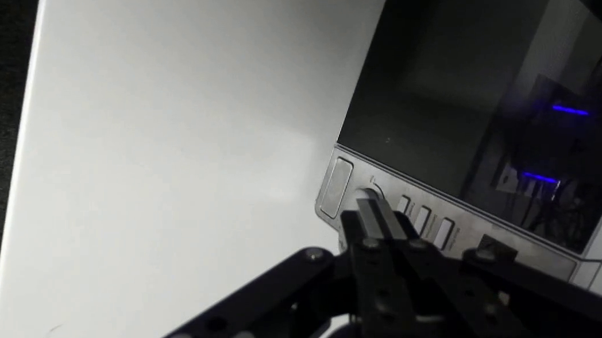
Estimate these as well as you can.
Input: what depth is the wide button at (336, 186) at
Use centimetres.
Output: about 39.5 centimetres
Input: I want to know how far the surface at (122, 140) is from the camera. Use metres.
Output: about 0.314 metres
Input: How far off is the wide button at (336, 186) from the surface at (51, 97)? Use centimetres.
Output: about 25.3 centimetres
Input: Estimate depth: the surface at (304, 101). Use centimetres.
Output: about 39.0 centimetres
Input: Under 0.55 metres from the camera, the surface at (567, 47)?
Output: yes
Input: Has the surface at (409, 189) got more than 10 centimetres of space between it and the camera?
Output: yes
